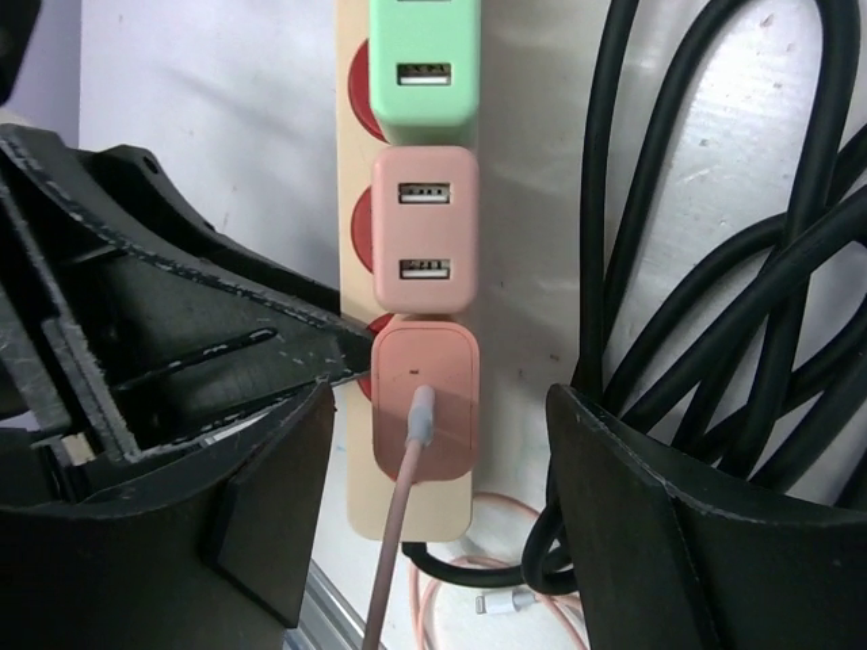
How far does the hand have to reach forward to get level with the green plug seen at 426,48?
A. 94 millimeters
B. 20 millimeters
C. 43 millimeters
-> C
